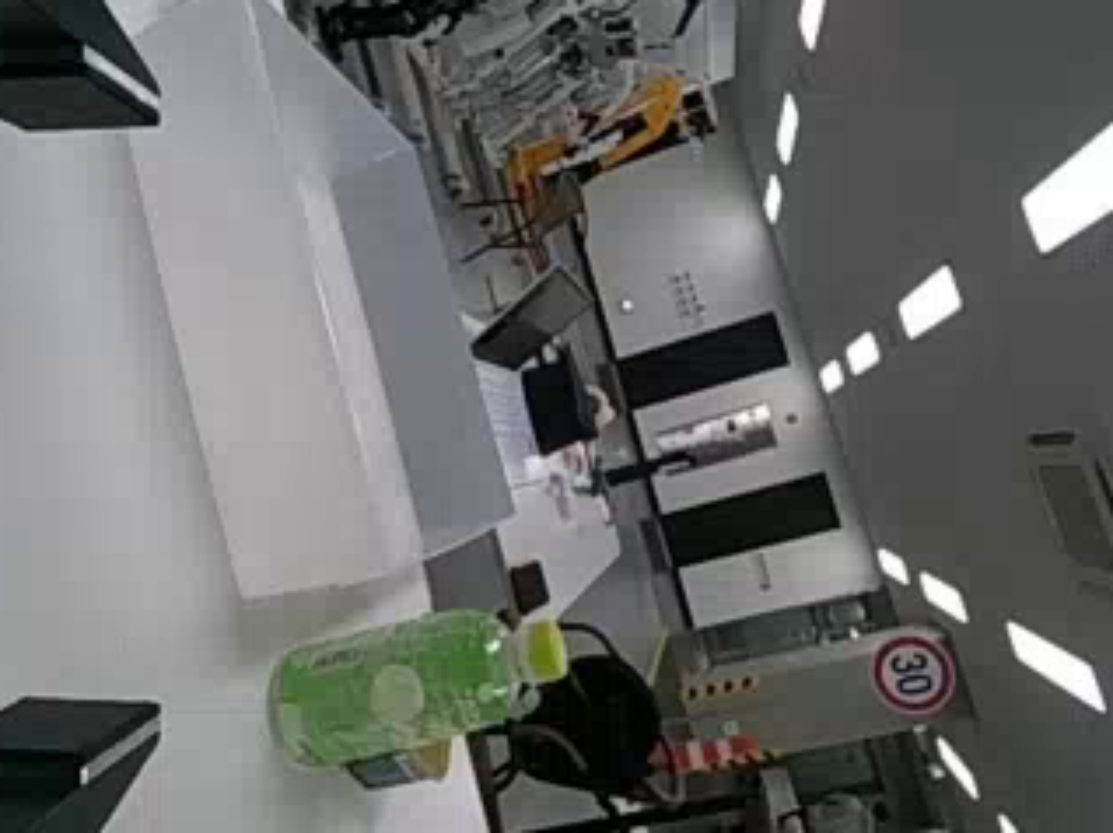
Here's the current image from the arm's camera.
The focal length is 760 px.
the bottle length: 15.9 cm
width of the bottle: 6.1 cm
